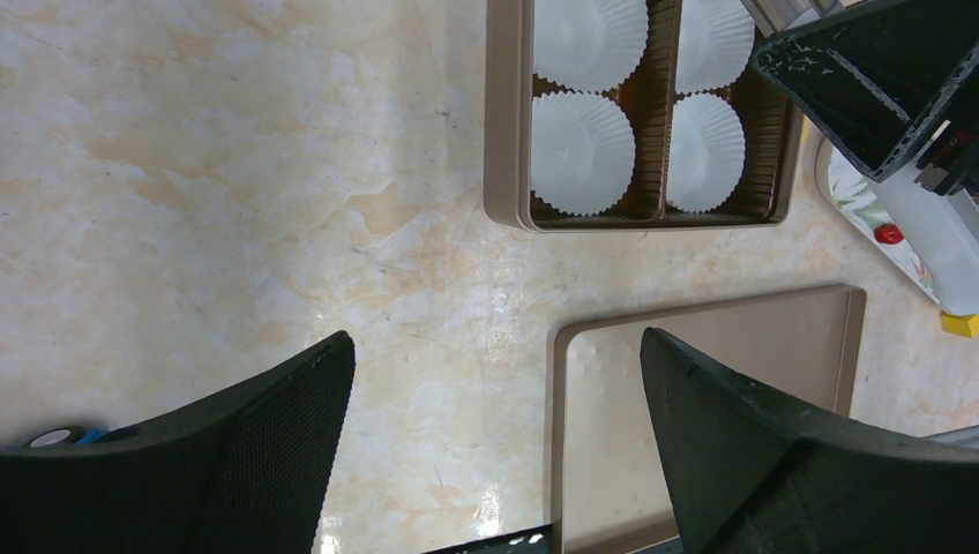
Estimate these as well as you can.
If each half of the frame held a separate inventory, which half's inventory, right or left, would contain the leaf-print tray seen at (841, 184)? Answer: Right.
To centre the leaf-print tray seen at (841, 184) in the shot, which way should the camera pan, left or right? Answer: Right.
